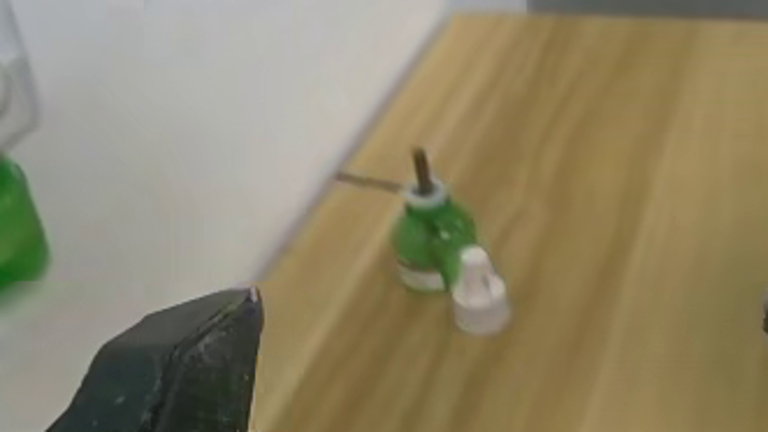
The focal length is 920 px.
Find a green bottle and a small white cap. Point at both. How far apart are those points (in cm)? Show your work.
Green bottle: at (432, 231), depth: about 48.1 cm
Small white cap: at (479, 296), depth: about 45.1 cm
Gap in the image plane: about 3.9 cm
Depth gap = 48.1 - 45.1 = 3.0 cm
Distance = sqrt(gap in the image plane^2 + depth gap^2) = sqrt(3.9^2 + 3.0^2) = 4.9 cm
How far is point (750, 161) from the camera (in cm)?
52.3
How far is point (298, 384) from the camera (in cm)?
44.0
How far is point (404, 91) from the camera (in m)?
0.653
